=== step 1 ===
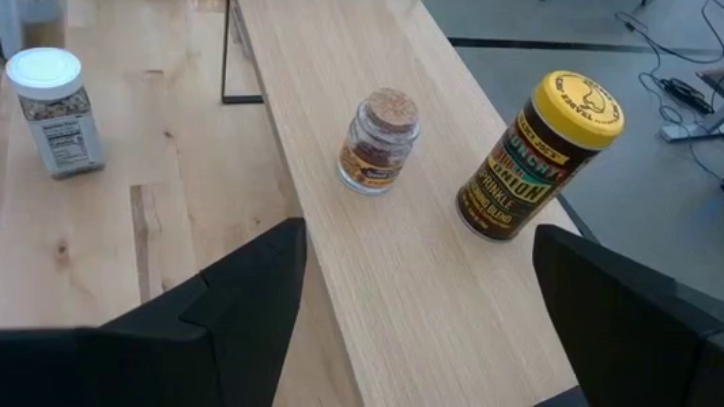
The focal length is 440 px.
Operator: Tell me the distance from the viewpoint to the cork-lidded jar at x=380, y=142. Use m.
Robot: 0.254 metres
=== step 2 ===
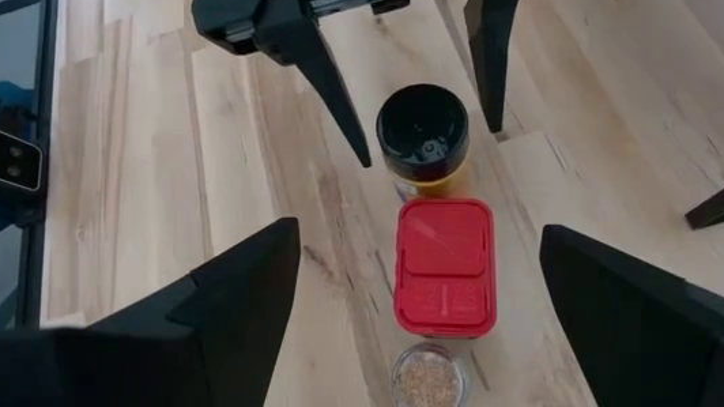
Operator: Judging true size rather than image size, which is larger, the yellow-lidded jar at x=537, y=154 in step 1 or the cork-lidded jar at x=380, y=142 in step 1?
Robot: the yellow-lidded jar
